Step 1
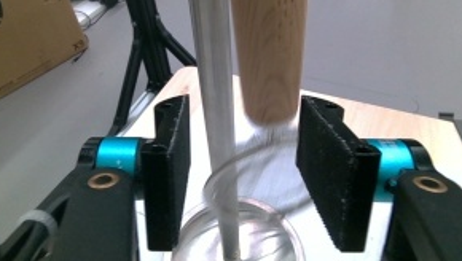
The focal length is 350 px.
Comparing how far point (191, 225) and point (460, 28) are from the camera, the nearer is point (191, 225).
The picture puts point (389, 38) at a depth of 1.7 meters.
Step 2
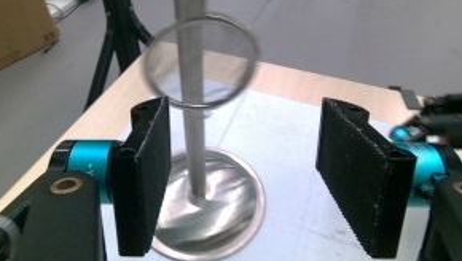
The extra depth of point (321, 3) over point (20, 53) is 0.5 meters.
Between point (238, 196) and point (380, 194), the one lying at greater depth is point (238, 196).
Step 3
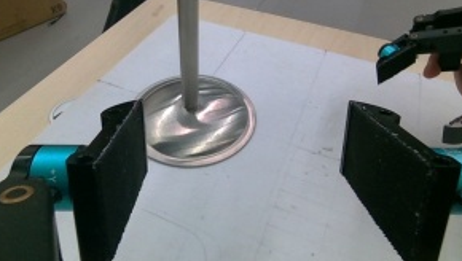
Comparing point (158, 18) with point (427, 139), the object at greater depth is point (158, 18).
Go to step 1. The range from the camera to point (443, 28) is 1.7 meters.
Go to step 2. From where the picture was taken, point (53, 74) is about 1.5 meters away.
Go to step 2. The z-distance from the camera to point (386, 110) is 0.5 meters.
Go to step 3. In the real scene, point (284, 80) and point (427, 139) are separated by 0.2 meters, point to point.
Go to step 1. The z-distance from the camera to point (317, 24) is 1.8 meters.
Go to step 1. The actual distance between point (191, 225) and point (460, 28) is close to 1.9 meters.
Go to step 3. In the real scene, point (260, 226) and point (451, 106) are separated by 0.3 meters, point to point.
